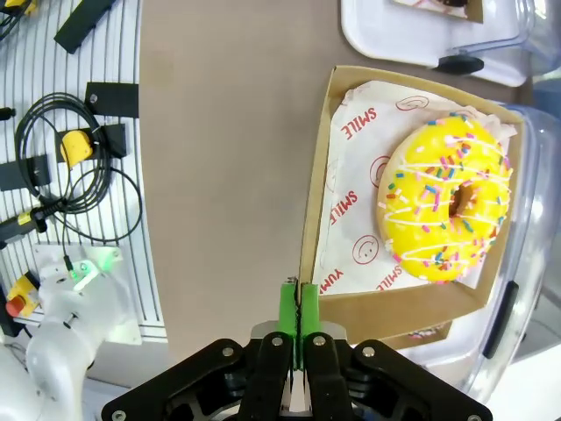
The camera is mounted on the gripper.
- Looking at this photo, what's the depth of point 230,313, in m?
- 0.457 meters
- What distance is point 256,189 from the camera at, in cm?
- 40.1 centimeters
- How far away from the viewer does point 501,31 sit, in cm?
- 33.4 centimeters
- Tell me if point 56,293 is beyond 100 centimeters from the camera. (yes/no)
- no
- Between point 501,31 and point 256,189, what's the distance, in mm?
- 445 millimeters
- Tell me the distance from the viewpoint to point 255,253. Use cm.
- 42.8 centimeters
